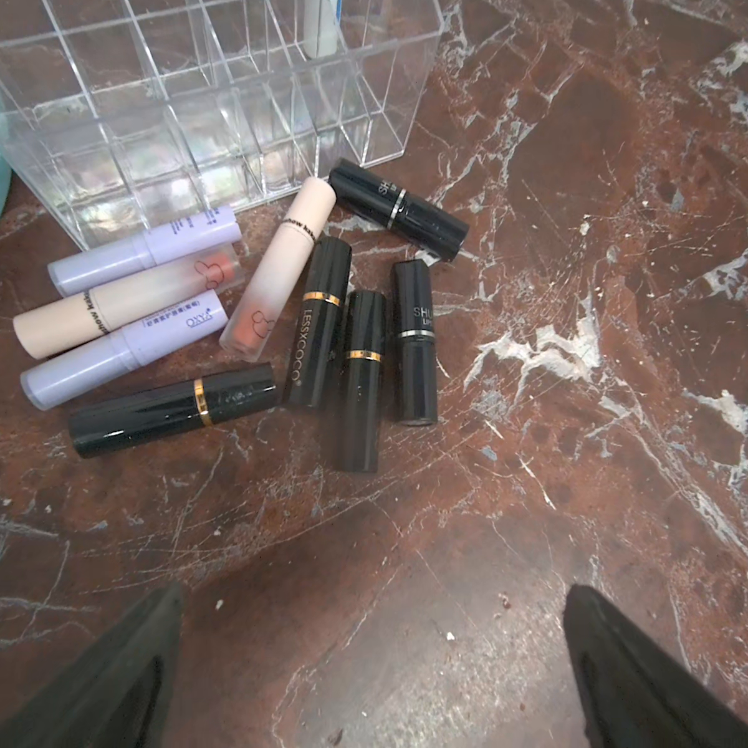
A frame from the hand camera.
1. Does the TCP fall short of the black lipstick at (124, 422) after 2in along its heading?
Yes
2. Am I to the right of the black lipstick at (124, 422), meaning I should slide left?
Yes
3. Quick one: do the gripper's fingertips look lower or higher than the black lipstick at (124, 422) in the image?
Lower
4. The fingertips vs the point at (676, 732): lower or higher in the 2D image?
Higher
